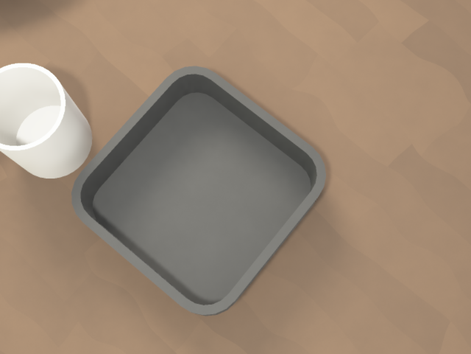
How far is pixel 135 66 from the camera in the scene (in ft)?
1.755

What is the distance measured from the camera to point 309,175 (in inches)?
19.73

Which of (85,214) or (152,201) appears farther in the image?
(152,201)

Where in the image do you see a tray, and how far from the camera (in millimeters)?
(199, 189), 503 millimeters

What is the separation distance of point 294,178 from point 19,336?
10.24 inches

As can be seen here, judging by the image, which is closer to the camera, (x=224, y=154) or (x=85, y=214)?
(x=85, y=214)

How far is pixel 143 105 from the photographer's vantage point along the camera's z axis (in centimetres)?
48.0

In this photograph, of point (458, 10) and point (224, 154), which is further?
point (458, 10)

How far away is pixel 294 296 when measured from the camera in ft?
1.589

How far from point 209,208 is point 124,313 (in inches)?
4.35

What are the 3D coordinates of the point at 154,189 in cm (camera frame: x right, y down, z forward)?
(-6.9, 1.0, 50.4)

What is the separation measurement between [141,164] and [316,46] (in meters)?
0.191

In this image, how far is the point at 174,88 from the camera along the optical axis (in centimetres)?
49.7

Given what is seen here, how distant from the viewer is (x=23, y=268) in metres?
0.491

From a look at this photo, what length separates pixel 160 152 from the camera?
51.2cm

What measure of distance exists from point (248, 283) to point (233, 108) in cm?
15.2

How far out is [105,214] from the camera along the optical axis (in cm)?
49.8

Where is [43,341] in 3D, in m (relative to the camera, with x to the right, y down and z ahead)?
(-0.155, 0.132, 0.476)
